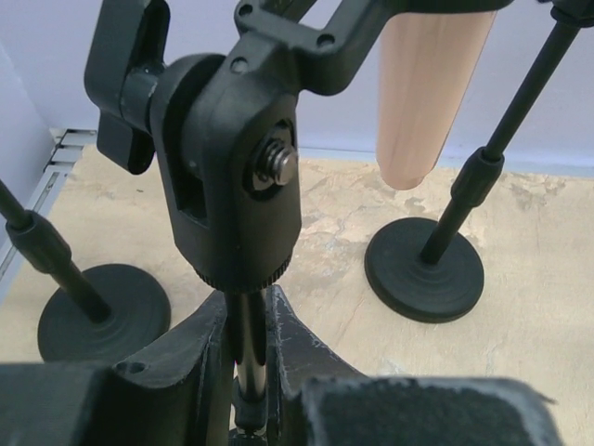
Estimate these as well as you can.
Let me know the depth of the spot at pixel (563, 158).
~49.0 cm

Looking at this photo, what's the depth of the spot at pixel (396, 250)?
~38.2 cm

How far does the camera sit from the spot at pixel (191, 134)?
~7.1 cm

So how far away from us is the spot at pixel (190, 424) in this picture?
~5.9 cm

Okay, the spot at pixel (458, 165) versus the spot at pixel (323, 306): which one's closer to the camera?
The spot at pixel (323, 306)

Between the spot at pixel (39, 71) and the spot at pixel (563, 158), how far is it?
~62.1 cm

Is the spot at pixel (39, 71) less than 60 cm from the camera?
Yes

